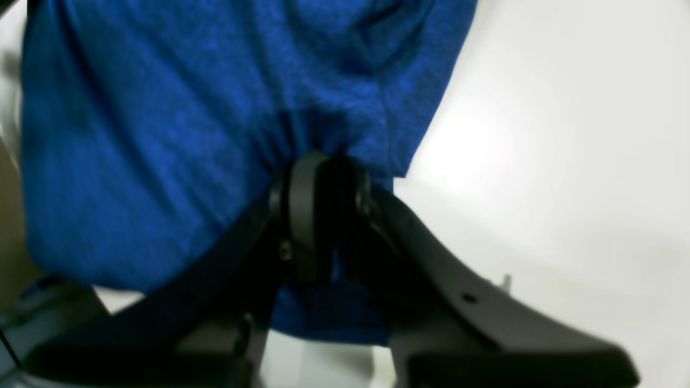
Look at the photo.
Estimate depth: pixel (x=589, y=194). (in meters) 0.110 m
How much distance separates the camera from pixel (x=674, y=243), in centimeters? 10.8 cm
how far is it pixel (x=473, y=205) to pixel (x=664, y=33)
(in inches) 3.3 in
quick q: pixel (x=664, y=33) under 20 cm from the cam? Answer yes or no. yes
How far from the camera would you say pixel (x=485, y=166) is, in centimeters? 11.5 cm
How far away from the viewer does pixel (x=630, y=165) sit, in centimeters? 10.5 cm
